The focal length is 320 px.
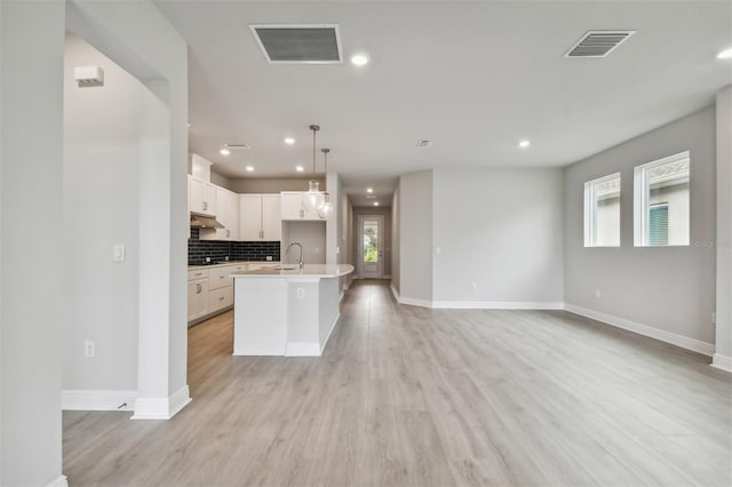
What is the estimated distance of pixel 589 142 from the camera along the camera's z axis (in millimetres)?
4602

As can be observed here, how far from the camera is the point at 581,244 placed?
5.54m

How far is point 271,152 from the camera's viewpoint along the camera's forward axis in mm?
5156

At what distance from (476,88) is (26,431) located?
147 inches

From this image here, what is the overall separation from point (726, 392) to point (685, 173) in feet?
8.36

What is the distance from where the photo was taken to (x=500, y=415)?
2.18 meters

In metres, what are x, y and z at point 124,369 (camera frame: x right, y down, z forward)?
(-1.73, 0.91, 2.27)

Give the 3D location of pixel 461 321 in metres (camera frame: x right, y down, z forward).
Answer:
(1.51, 1.24, 5.01)

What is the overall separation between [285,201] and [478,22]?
5002 millimetres

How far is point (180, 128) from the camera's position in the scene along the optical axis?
2.24 meters

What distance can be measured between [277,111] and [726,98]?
4508mm

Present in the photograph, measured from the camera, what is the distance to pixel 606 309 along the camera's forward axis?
495cm

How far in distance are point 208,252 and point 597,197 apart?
703 cm

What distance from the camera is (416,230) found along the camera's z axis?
21.3 feet

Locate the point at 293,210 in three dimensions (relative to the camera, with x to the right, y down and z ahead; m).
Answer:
(-1.48, -0.66, 6.45)

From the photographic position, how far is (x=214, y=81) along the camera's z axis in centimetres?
293

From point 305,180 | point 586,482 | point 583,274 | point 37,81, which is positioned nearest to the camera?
point 37,81

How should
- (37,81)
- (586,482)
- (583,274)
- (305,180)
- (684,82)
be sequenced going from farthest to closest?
1. (305,180)
2. (583,274)
3. (684,82)
4. (586,482)
5. (37,81)

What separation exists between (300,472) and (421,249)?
513 centimetres

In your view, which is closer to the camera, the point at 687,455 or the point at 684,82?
the point at 687,455

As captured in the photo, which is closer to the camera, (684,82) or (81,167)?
(81,167)

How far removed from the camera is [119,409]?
88.8 inches

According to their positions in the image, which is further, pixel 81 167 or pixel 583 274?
pixel 583 274
